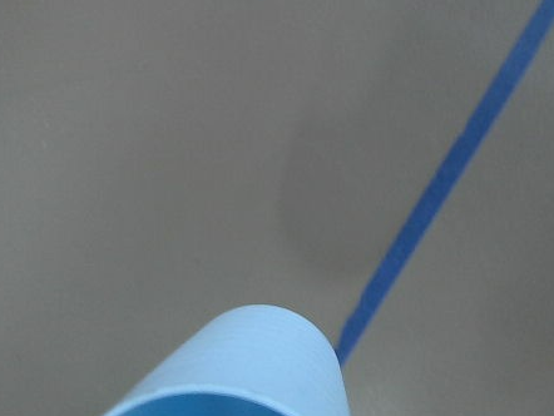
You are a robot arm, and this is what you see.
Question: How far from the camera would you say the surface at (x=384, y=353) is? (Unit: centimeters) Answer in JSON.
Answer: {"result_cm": 27.2}

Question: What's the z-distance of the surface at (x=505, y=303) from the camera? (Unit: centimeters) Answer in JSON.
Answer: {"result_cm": 25.6}

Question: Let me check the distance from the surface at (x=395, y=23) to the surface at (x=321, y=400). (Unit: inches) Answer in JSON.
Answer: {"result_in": 7.0}

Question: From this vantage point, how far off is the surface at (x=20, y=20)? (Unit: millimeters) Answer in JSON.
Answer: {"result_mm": 309}

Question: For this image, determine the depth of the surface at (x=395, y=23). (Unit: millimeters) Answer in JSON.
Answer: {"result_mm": 258}

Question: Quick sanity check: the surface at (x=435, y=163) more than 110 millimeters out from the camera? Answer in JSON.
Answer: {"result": true}

